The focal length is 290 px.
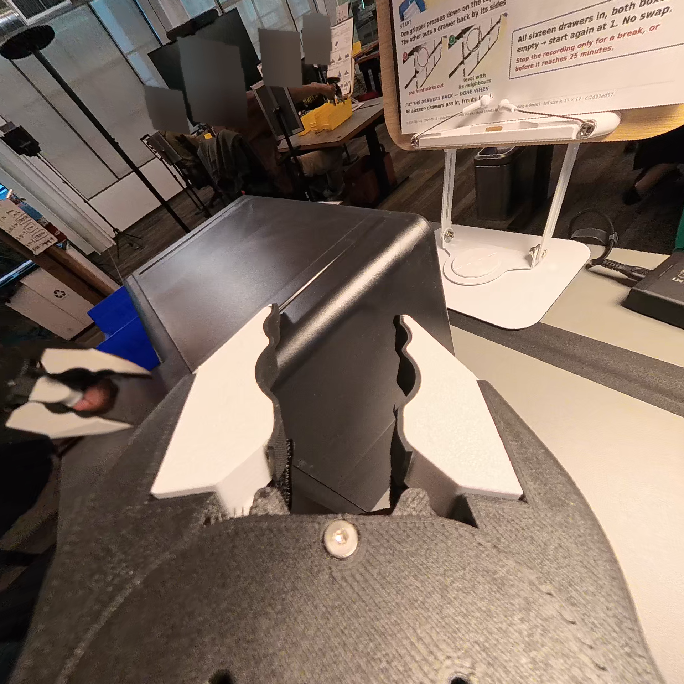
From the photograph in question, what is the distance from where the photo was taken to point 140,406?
45.3cm

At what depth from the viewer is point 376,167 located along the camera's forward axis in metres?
2.46

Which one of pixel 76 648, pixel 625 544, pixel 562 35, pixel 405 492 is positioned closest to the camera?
pixel 76 648

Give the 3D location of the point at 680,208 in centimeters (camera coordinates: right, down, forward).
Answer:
(156.8, -61.9, 133.1)

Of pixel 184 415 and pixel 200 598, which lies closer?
pixel 200 598

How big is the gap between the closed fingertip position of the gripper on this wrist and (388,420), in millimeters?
102

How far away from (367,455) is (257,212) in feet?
0.76

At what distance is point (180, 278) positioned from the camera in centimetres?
23.3

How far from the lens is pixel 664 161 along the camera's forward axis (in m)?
1.34

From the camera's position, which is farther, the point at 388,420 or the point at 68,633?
the point at 388,420

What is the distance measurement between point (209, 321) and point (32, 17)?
7.23m

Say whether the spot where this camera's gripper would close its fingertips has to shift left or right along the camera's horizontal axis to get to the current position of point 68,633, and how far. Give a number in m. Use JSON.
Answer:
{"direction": "left", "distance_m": 0.039}

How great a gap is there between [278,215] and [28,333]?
186.82 inches

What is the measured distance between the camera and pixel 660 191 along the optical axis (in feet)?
4.73

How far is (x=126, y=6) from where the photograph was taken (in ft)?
16.21

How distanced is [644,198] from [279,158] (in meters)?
2.18

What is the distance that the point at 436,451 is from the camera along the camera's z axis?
7.1 cm

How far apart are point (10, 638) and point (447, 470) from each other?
2.172 feet

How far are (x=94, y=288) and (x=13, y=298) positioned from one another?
1.39 metres

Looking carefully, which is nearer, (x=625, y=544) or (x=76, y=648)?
(x=76, y=648)

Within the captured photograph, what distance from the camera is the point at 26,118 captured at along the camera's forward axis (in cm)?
473.4

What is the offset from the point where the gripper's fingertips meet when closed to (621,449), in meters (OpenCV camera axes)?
(0.227, 0.102, 0.079)

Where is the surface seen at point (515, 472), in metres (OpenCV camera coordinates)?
(0.040, 0.030, 0.066)

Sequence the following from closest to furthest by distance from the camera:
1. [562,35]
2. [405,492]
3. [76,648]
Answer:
[76,648] < [405,492] < [562,35]

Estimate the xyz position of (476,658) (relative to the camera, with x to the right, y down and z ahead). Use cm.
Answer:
(1.8, 4.3, 3.9)

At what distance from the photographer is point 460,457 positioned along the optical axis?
0.07m

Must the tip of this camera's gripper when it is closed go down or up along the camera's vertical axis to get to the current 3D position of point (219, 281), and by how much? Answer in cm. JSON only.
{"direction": "up", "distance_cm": 2.8}
